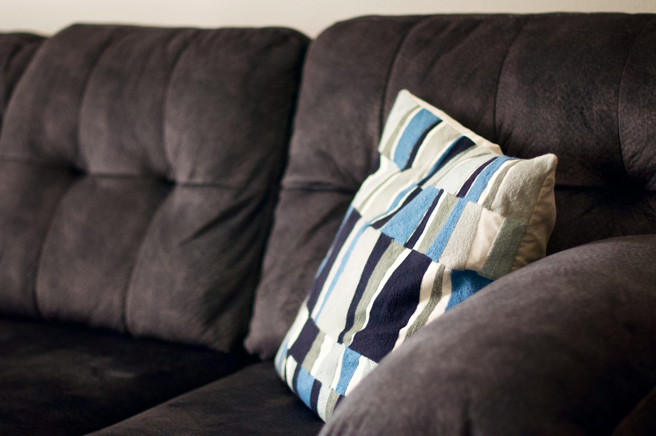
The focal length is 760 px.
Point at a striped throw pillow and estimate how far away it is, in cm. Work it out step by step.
Location: (414, 247)
Edge pixels: (291, 386), (499, 148)
Span in the image = √((499 - 291)² + (386 - 148)²) = 316 px
Physical span ≈ 42.0 cm
Depth = focal length · physical span / span in the image = 760 · 42.0 / 316 = 101.0 cm
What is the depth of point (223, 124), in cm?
139.2
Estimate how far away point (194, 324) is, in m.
1.336
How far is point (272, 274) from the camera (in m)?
1.327
